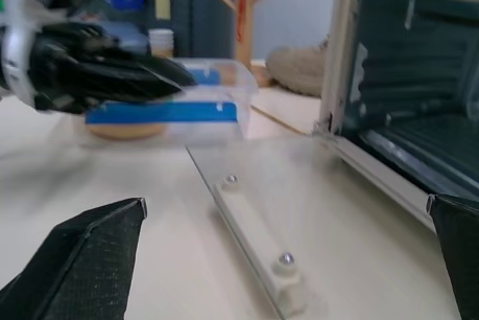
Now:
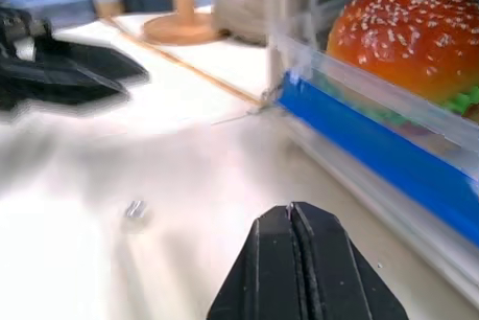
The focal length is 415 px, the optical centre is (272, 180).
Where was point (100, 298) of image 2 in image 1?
[198, 241]
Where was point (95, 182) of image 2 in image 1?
[183, 172]
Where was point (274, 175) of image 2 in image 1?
[319, 182]
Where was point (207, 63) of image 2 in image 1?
[259, 103]
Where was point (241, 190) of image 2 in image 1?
[294, 189]
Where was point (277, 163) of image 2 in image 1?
[320, 176]
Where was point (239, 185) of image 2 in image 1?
[292, 186]
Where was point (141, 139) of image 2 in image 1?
[214, 149]
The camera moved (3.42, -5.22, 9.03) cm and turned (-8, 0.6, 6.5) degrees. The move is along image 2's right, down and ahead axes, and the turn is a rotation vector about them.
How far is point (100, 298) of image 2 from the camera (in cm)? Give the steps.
Match in image 1: (198, 241)
Lens distortion: small
Corrected for the turn = (198, 241) rotated by (8, -0.6, -6.5) degrees = (198, 191)
Disparity in y = 191 - 298 = -107 px
Pixels from centre = 191 - 180 = 11 px
Depth = (focal length · move down - pixels from centre · move ahead) / disparity = (415 · (-5.22) - 11 · 9.03) / (-107) = (-2166.3 - 99.33) / (-107) = -2265.63 / (-107) = 21.2 cm
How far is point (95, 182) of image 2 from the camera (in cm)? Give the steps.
Match in image 1: (183, 172)
Lens distortion: small
Corrected for the turn = (183, 172) rotated by (8, -0.6, -6.5) degrees = (174, 124)
Disparity in x = 174 - 95 = 79 px
Pixels from centre = 174 - 272 = -98 px
Depth = (focal length · move right - pixels from centre · move ahead) / disparity = (415 · 3.42 - (-98) · 9.03) / 79 = (1419.3 - (-884.94)) / 79 = 2304.24 / 79 = 29.2 cm
